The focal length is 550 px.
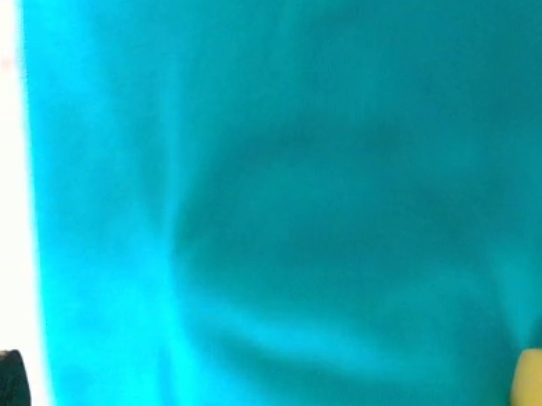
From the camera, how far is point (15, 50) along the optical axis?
31.5 centimetres

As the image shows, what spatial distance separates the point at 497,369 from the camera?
9.1cm

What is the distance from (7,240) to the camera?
29.6cm

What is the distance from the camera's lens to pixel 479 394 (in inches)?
3.60

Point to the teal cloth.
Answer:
(350, 182)

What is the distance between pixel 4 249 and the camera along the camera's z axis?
0.971 feet

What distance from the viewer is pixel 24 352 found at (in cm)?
28.4
